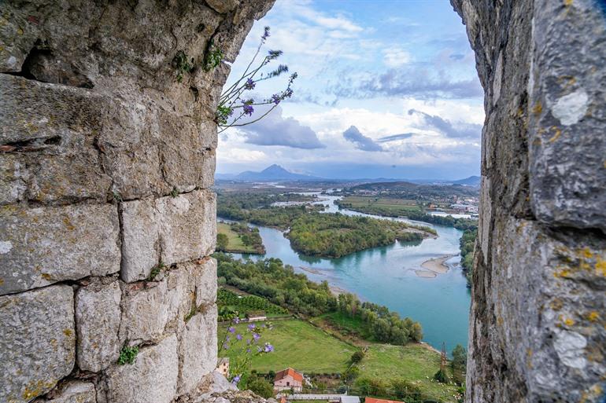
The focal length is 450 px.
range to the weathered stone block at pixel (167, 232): 75.9 in.
